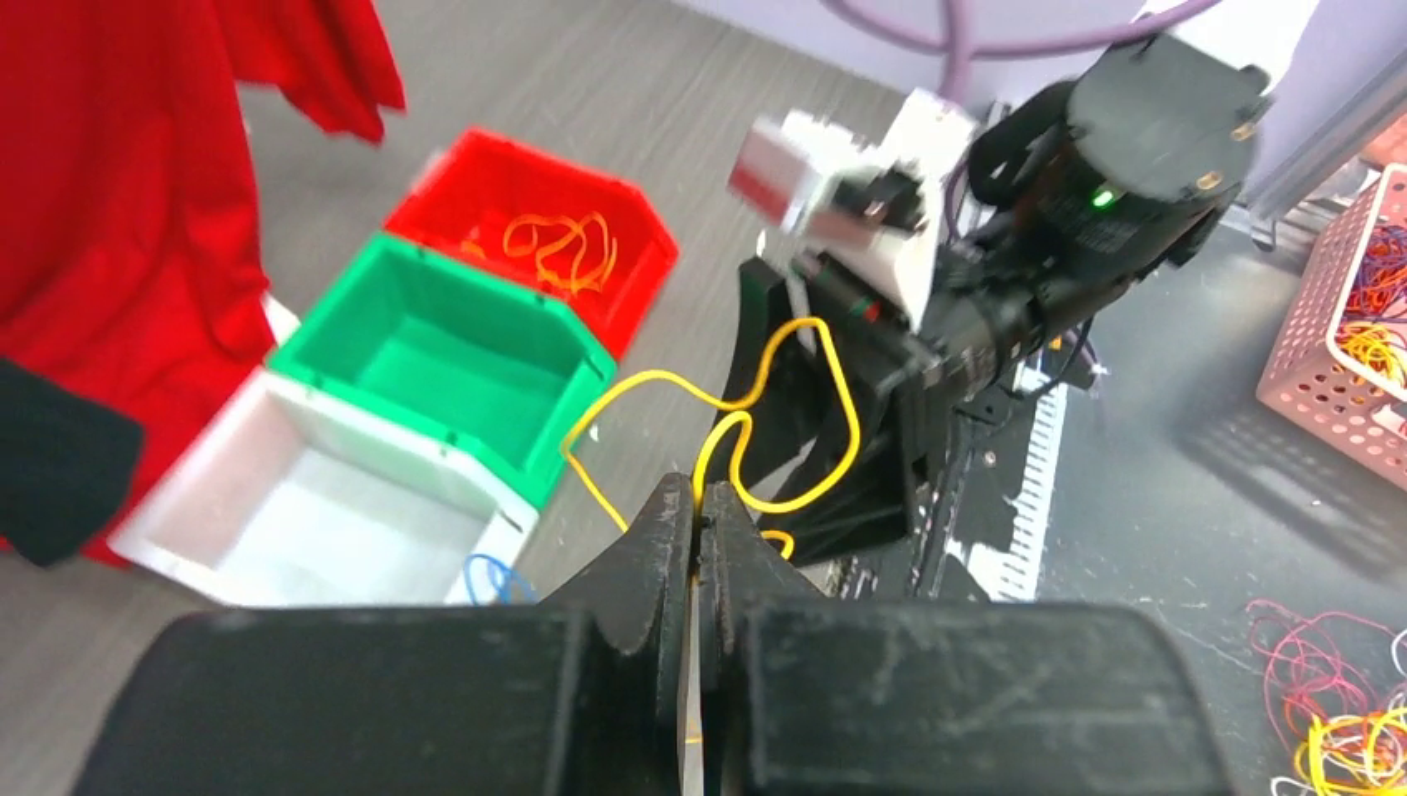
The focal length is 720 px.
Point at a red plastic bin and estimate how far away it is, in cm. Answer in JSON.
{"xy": [495, 183], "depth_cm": 56.8}
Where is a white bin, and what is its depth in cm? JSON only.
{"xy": [314, 509], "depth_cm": 46.2}
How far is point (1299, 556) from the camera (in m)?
0.545
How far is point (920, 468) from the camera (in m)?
0.276
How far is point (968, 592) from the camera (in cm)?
49.2
